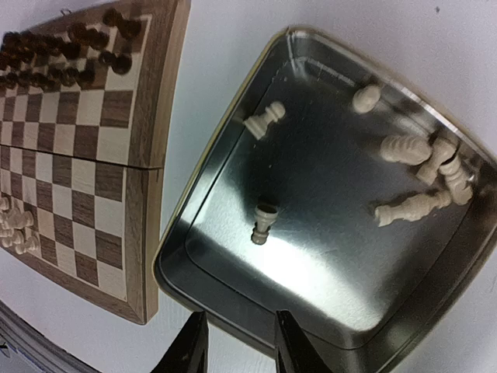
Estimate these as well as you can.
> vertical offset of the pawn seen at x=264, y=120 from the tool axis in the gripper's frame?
In the tool frame, the up-or-down offset from the tool line to the pawn seen at x=264, y=120 is 5.0cm up.
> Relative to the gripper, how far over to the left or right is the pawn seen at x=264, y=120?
The arm's lateral step to align the jaws with the pawn seen at x=264, y=120 is 1.6cm right.
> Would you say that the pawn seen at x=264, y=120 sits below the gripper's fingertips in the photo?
No.
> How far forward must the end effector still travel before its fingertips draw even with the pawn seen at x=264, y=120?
The remaining forward travel before the fingers are even with the pawn seen at x=264, y=120 is 11.4cm.
